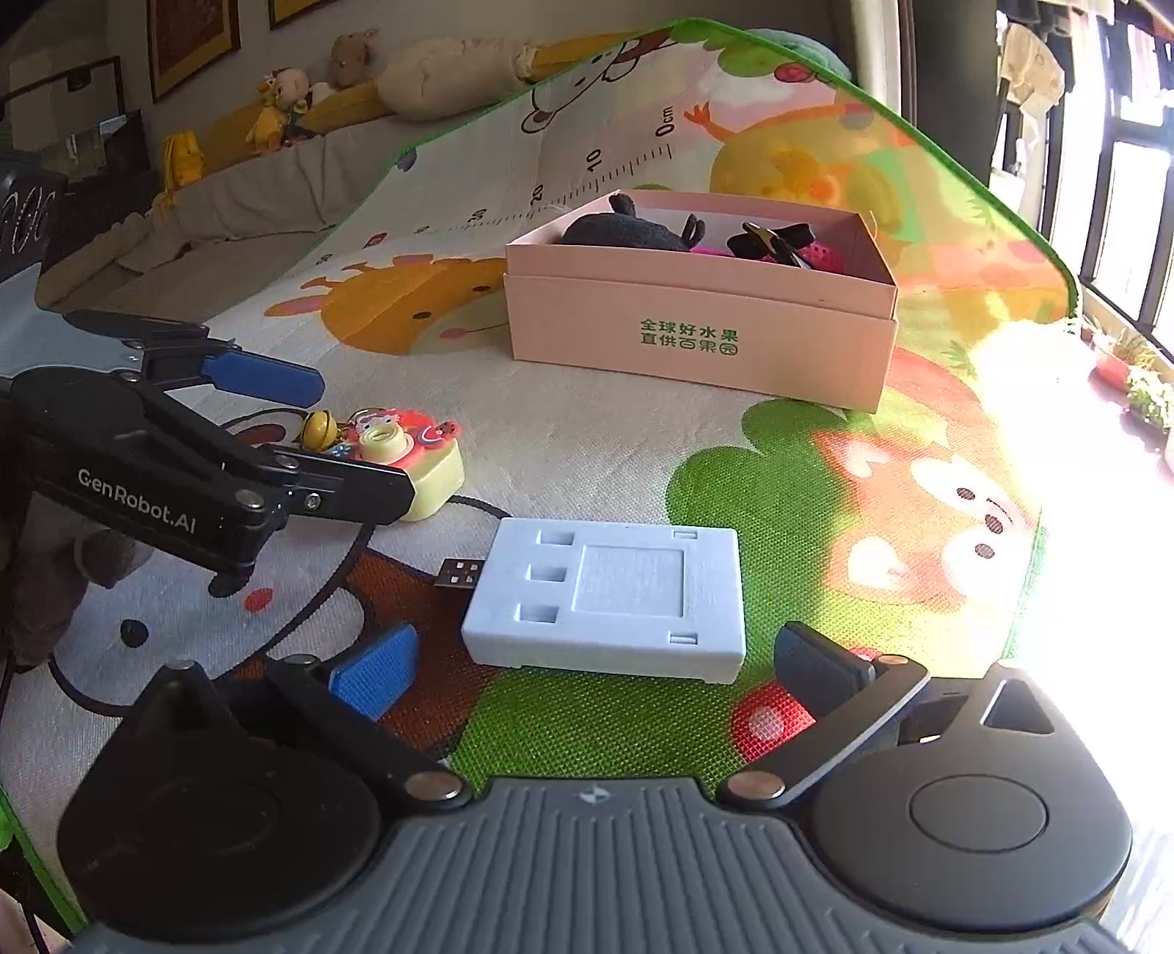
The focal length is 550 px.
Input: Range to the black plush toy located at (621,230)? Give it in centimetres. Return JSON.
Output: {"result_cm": 27.7}
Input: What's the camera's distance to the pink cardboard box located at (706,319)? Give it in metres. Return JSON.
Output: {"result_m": 0.249}
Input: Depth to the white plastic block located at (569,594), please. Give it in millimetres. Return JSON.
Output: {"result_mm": 151}
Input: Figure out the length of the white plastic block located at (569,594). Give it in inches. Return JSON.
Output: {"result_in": 2.9}
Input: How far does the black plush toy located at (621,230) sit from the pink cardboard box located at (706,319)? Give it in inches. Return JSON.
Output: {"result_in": 3.1}
